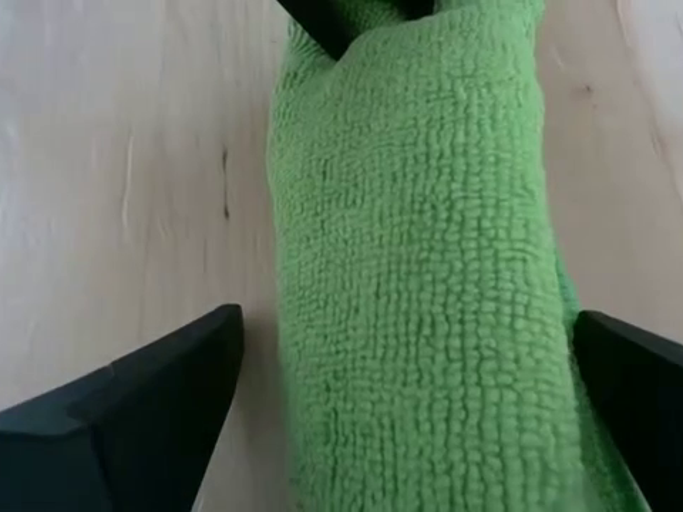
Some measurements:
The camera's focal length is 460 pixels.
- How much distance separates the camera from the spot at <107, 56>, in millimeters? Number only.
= 127
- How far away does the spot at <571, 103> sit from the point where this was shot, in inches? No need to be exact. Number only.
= 5
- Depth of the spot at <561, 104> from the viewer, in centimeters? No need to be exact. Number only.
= 12
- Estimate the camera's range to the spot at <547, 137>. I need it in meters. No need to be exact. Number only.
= 0.12
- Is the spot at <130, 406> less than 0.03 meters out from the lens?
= nope
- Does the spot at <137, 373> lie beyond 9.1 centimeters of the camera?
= nope
